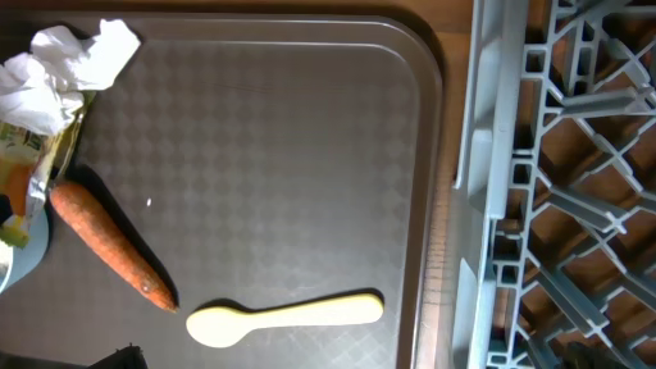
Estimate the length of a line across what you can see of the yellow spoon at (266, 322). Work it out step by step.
Actual size ≈ 15.6 cm
Opposite edges: (188, 329), (380, 313)
Apparent size = √((380 − 188)² + (329 − 313)²) = 193 px
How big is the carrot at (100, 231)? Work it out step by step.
Actual size ≈ 12.7 cm
Opposite edges: (56, 185), (175, 310)
Apparent size = √((175 − 56)² + (310 − 185)²) = 173 px
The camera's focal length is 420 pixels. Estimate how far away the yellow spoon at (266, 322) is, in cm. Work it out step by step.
Distance from the camera = focal length × actual size / apparent size = 420 × 15.6 / 193 = 33.9 cm
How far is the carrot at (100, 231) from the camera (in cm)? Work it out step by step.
Distance from the camera = focal length × actual size / apparent size = 420 × 12.7 / 173 = 30.8 cm
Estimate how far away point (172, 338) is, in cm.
34.6
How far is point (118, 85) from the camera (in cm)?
30.1
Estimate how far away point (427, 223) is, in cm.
28.8
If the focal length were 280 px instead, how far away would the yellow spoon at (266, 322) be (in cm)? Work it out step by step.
Distance from the camera = focal length × actual size / apparent size = 280 × 15.6 / 193 = 22.6 cm
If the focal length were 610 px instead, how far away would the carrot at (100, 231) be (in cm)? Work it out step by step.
Distance from the camera = focal length × actual size / apparent size = 610 × 12.7 / 173 = 44.8 cm
